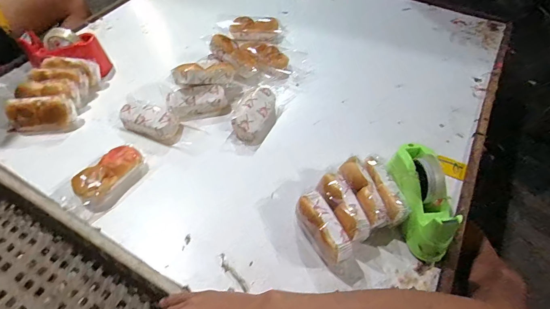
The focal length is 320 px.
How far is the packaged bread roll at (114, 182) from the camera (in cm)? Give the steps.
Edge pixels: (80, 200), (142, 155)
Real size ≈ 15.6 cm
Size in pixels = √((142 − 80)² + (200 − 155)²) = 77 px
Distance = focal length × real size ÷ size in pixels = 320 × 15.6 ÷ 77 = 64.8 cm
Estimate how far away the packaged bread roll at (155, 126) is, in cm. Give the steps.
Edge pixels: (120, 109), (181, 133)
Real size ≈ 15.3 cm
Size in pixels = √((181 − 120)² + (133 − 109)²) = 66 px
Distance = focal length × real size ÷ size in pixels = 320 × 15.3 ÷ 66 = 74.2 cm
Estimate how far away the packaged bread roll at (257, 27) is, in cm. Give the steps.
Edge pixels: (229, 28), (279, 29)
Real size ≈ 15.6 cm
Size in pixels = √((279 − 229)² + (29 − 28)²) = 50 px
Distance = focal length × real size ÷ size in pixels = 320 × 15.6 ÷ 50 = 99.8 cm
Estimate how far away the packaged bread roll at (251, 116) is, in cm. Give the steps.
Edge pixels: (256, 88), (256, 145)
Real size ≈ 13.6 cm
Size in pixels = 145 − 88 = 57 px
Distance = focal length × real size ÷ size in pixels = 320 × 13.6 ÷ 57 = 76.4 cm
